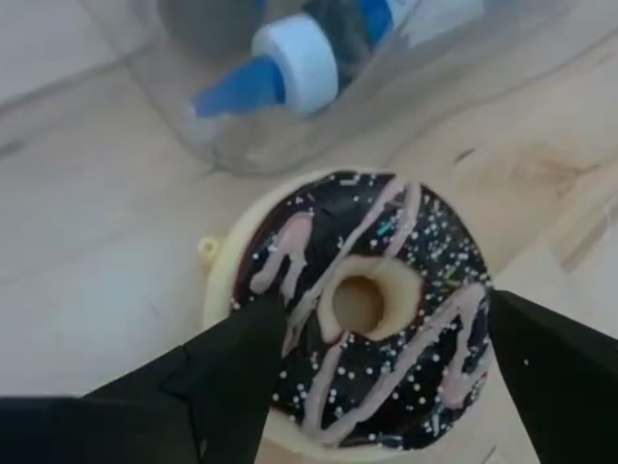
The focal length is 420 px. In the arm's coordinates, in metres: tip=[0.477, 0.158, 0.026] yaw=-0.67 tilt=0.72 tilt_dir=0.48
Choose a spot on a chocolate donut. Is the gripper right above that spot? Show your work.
Chocolate donut: at (365, 303)
Spot straight below the gripper: (383, 312)
Gap right in the image ≈ -0.004 m
Gap up in the image ≈ 0.002 m
Image right, in the arm's axes = (cos(yaw), sin(yaw)) = (cos(-0.67), sin(-0.67)) = (0.784, -0.621)
Image up, in the arm's axes = (-sin(yaw), cos(yaw)) = (0.621, 0.784)
Move = gap right × image right + gap up × image up = -0.004 × (0.784, -0.621) + 0.002 × (0.621, 0.784) = (-0.002, 0.004) m
Target = tip + move = (0.477, 0.158) + (-0.002, 0.004) = (0.475, 0.162) m
Length of the move = √((-0.002)² + 0.004²) = 0.004 m
Lined up (within 0.02 m)? 0.004 < 0.02, so yes
